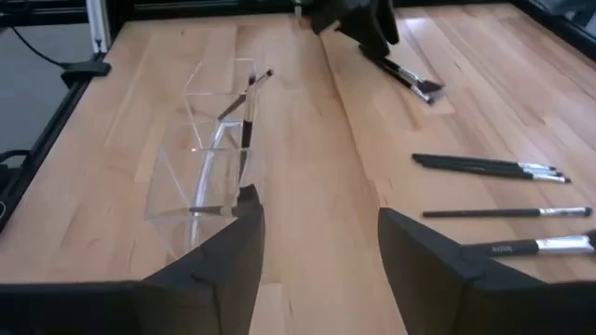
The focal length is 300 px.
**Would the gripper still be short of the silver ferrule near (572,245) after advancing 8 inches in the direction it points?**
no

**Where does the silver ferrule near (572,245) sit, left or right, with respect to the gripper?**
right

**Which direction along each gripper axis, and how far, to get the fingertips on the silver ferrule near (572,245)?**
8.4 inches right, then 3.4 inches down, then 4.4 inches forward

